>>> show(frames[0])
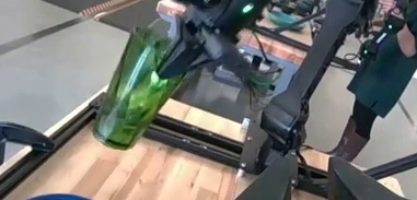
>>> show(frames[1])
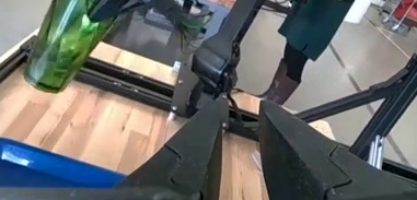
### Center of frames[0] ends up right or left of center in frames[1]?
left

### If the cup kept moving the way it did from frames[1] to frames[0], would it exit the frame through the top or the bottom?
the bottom

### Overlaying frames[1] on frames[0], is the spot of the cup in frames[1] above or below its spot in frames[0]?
above

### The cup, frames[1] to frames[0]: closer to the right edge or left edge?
right edge

